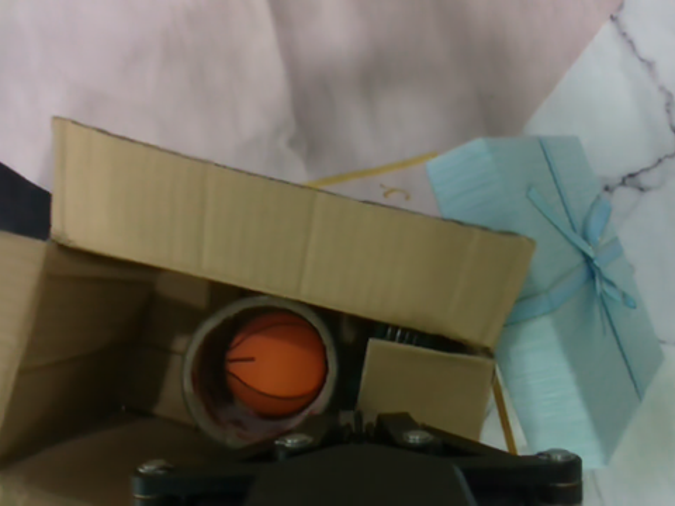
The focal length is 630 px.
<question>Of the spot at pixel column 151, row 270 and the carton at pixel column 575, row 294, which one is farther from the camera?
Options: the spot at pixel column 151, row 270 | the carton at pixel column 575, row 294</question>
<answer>the spot at pixel column 151, row 270</answer>
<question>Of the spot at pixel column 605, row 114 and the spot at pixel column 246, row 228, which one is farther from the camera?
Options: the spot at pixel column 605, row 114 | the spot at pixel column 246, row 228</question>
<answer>the spot at pixel column 605, row 114</answer>
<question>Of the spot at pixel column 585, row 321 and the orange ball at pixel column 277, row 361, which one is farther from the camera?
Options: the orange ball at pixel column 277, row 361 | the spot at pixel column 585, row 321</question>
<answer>the orange ball at pixel column 277, row 361</answer>
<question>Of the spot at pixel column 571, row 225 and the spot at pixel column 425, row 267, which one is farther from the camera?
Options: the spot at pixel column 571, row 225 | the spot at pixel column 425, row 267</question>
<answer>the spot at pixel column 571, row 225</answer>
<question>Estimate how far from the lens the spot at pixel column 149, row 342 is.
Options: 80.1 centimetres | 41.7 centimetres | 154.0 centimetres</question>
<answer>41.7 centimetres</answer>
